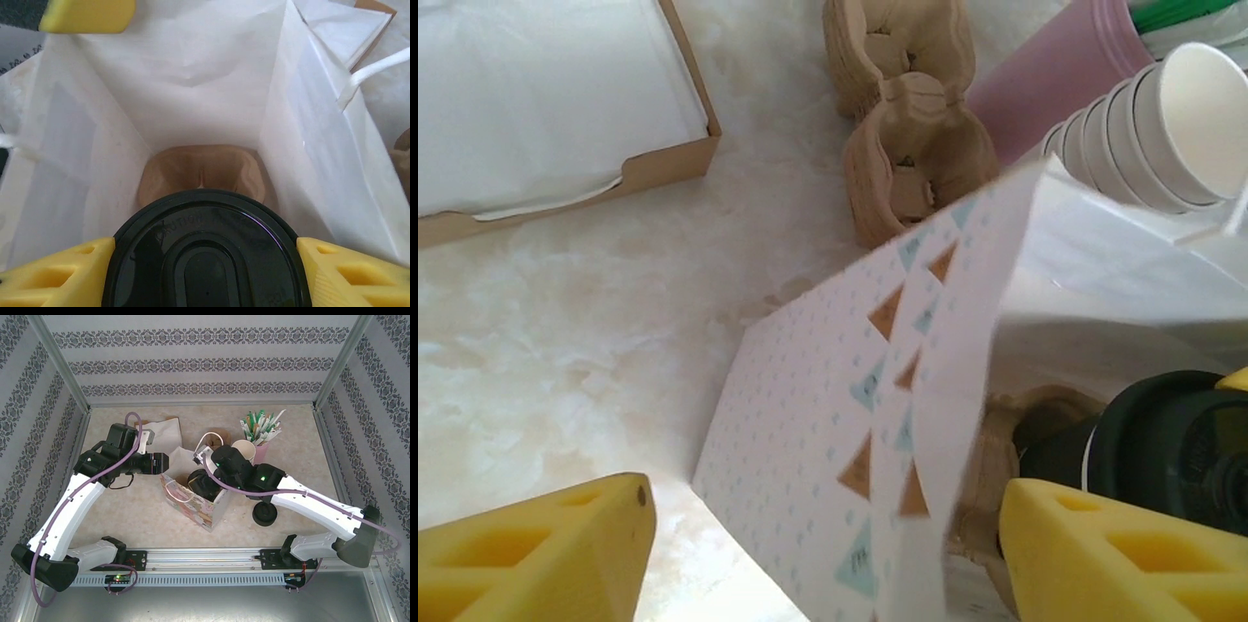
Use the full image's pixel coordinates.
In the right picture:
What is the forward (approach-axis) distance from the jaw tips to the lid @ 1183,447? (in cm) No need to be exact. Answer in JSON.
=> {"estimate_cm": 5}
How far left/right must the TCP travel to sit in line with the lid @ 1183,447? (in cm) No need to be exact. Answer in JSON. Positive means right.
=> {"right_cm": 10}
